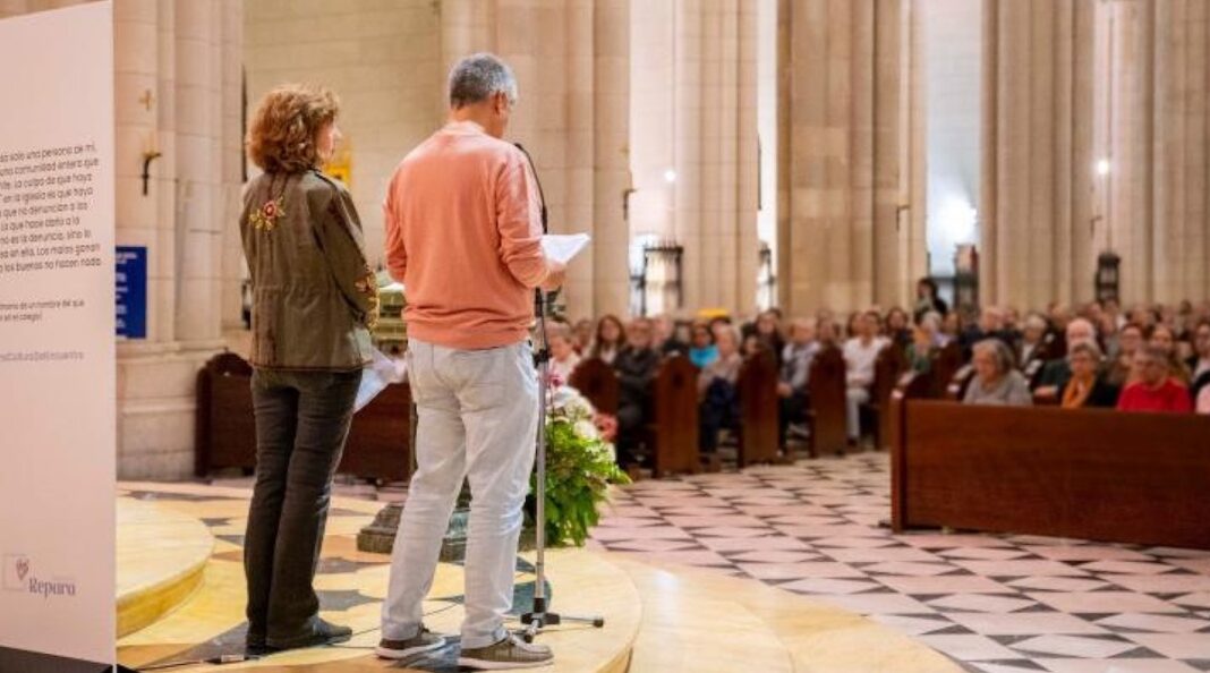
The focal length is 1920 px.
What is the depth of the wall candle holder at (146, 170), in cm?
1435.9
